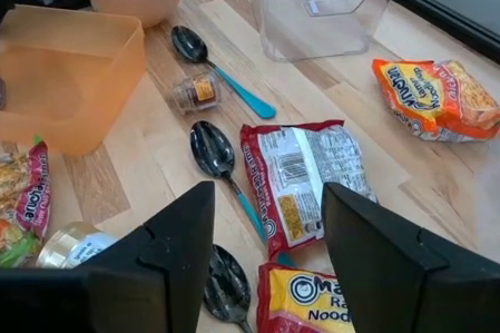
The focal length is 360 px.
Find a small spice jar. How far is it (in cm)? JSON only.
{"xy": [196, 92], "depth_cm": 41.8}
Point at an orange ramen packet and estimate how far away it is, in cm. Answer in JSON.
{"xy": [441, 103], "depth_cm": 37.1}
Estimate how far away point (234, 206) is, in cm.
36.0
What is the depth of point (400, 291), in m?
0.065
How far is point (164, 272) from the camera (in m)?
0.058
